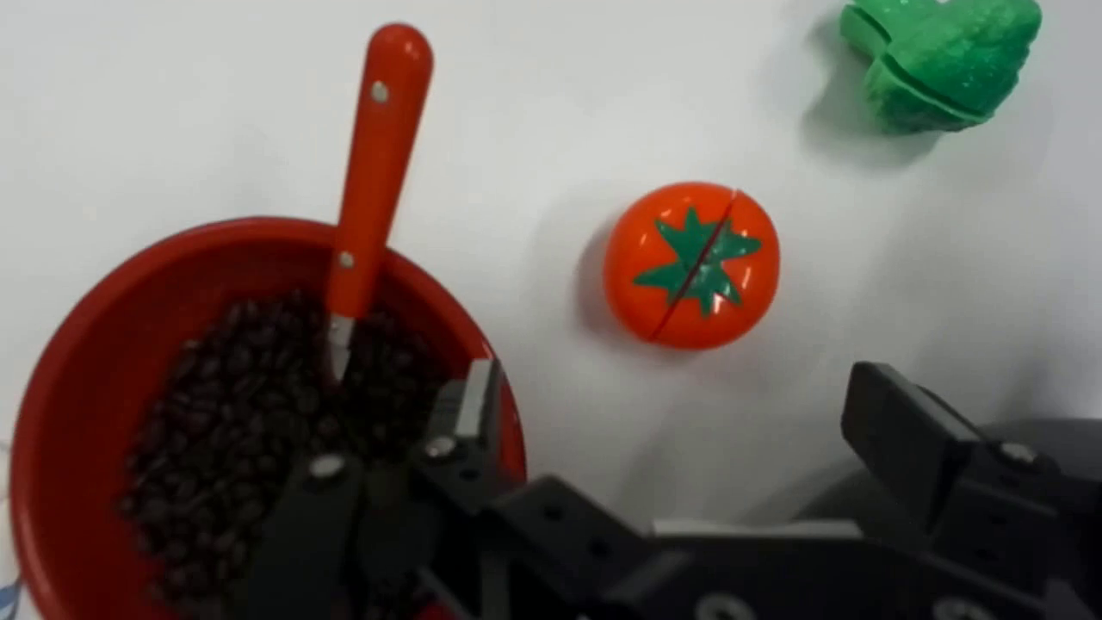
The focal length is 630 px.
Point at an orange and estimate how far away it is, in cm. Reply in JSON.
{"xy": [690, 301], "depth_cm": 19.7}
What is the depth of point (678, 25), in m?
0.253
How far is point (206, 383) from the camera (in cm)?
23.3
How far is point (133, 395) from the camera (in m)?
0.230
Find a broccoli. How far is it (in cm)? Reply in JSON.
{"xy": [956, 68], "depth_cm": 19.5}
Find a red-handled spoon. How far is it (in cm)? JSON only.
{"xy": [374, 171], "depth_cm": 17.3}
